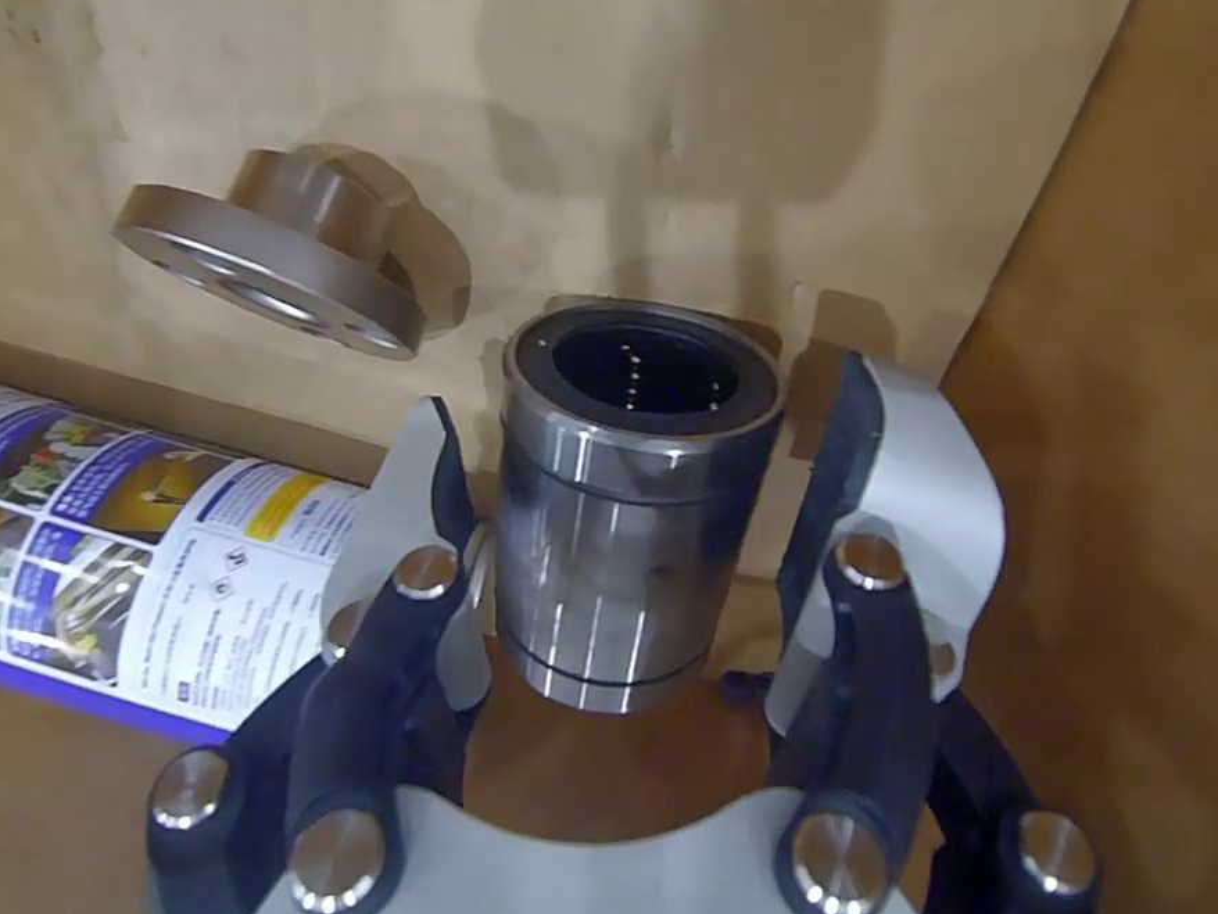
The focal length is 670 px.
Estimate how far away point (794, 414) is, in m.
0.15
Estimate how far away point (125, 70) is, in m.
0.13
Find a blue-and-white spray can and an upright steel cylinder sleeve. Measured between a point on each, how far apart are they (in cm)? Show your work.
Blue-and-white spray can: at (29, 548), depth ≈ 12.5 cm
Upright steel cylinder sleeve: at (629, 518), depth ≈ 10.6 cm
Difference in the image plane ≈ 11.7 cm
Depth difference = 12.5 - 10.6 = 1.9 cm
Straight-line distance = √(difference in the image plane² + depth difference²) = √(11.7² + 1.9²) = 11.9 cm
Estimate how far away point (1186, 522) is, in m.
0.08
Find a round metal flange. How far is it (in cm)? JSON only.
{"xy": [290, 268], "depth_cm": 10.8}
